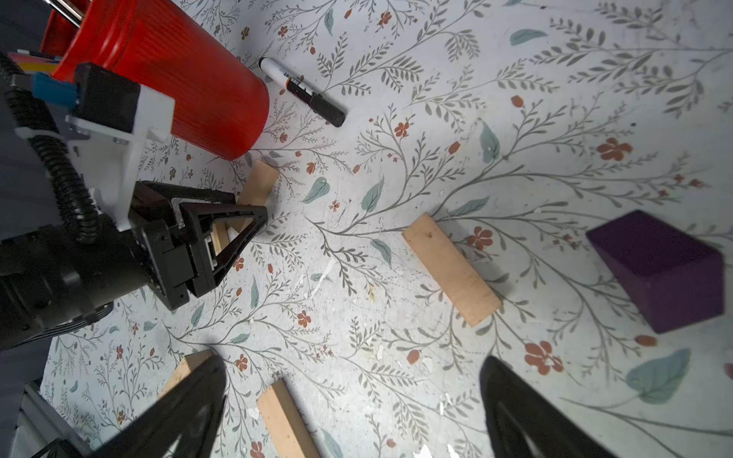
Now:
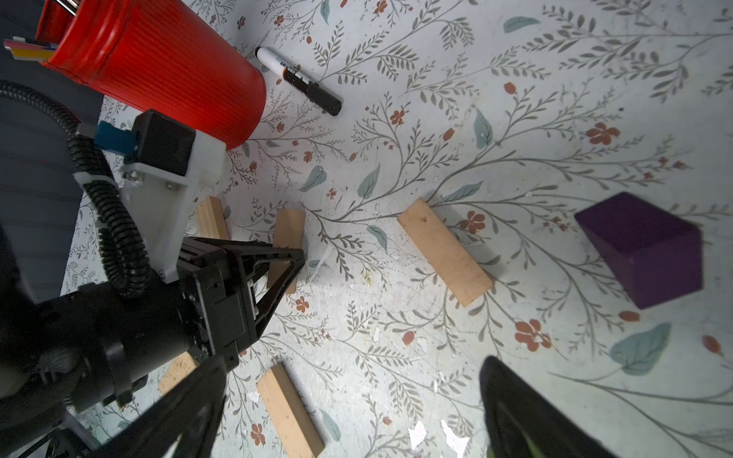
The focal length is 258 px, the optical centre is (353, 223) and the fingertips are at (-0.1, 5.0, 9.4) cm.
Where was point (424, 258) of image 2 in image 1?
[430, 274]
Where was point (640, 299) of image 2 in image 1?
[656, 322]
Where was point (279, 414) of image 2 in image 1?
[280, 433]
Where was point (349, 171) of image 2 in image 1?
[353, 183]
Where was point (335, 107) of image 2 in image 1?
[338, 118]
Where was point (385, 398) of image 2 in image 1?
[388, 419]
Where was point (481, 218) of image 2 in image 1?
[489, 235]
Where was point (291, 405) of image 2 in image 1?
[292, 423]
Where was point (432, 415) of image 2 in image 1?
[438, 438]
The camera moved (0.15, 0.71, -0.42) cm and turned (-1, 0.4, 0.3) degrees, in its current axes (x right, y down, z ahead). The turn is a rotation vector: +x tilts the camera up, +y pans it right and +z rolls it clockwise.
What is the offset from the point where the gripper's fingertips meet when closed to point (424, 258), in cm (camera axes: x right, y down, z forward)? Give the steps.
Match in image 1: (430, 274)
Lens distortion: small, but non-square pixels can throw off triangulation
Estimated depth: about 20.0 cm
Right of the camera: about 5.5 cm
Down from the camera: about 2.5 cm
From the fingertips = (right, down, depth) - fingertips = (5.5, 2.5, 20.0) - (-0.1, 5.0, 9.4) = (5.6, -2.5, 10.6) cm
Between the fingers? no
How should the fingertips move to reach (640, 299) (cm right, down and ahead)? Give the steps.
Match in image 1: (656, 322)
Lens distortion: small
With the camera's turn undone = (656, 322) rotated by (1, -0.4, -0.3) degrees = (650, 315)
Parallax in y = 315 - 299 = 16 px
Pixels from centre = 315 - 223 = 92 px
Depth = (focal length * move down - pixels from centre * move ahead) / parallax = (258 * 0.71 - 92 * (-0.42)) / 16 = (183.18 - (-38.64)) / 16 = 221.82 / 16 = 13.9 cm
Right of the camera: about 15.5 cm
Down from the camera: about 3.8 cm
From the fingertips = (right, down, depth) - fingertips = (15.5, 3.8, 13.9) - (-0.1, 5.0, 9.4) = (15.6, -1.2, 4.5) cm
Between the fingers? no
